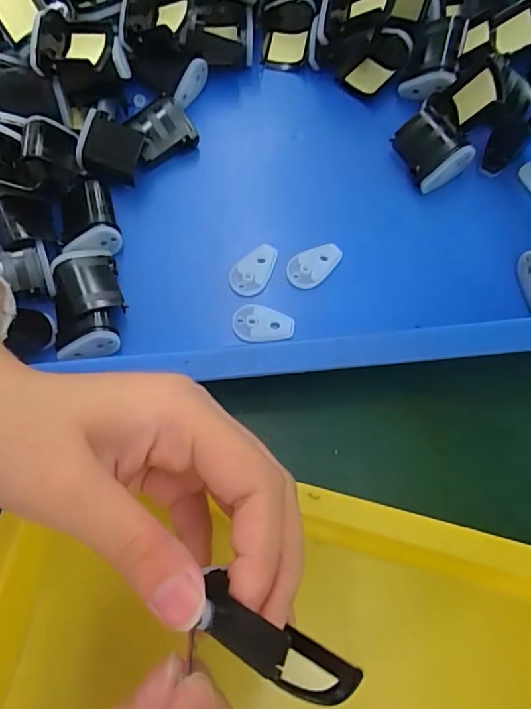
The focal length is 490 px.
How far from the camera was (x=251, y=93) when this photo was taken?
352 mm

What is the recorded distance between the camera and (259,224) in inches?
12.31

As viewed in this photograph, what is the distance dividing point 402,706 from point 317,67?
1.304 feet

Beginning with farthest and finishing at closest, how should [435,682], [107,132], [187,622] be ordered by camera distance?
[107,132] > [435,682] > [187,622]

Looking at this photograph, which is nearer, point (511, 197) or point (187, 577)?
point (187, 577)

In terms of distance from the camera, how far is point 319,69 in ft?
1.15

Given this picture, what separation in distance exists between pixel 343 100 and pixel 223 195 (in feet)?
0.35

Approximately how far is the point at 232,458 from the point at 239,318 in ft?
0.53

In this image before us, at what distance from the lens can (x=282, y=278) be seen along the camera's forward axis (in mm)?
301

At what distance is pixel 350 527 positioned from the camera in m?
0.23

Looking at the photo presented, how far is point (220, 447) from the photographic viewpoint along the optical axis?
0.449ft

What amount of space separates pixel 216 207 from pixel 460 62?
0.579ft

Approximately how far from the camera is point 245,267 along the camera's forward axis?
29.9cm

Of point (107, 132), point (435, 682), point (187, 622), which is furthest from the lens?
point (107, 132)

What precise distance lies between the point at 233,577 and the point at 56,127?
0.29 meters

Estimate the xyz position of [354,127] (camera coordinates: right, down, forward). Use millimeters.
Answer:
(58, -148, 339)

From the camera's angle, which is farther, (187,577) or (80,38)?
(80,38)

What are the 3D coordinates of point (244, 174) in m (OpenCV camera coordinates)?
(-0.015, -0.117, 0.328)

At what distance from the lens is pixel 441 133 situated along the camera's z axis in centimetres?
31.2

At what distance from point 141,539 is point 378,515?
138mm

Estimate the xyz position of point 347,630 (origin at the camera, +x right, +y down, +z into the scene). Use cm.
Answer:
(4.5, 15.1, 26.1)

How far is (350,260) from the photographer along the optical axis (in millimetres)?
307

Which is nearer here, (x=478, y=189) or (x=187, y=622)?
(x=187, y=622)
